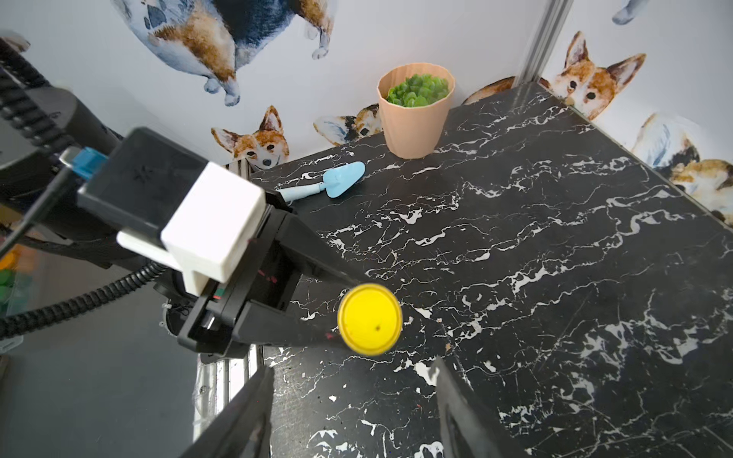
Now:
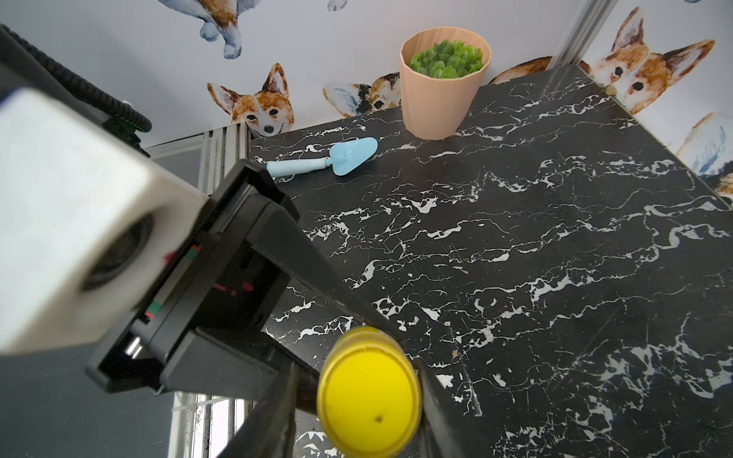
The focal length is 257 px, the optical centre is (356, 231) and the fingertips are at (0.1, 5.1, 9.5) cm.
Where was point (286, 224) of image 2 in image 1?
[304, 226]
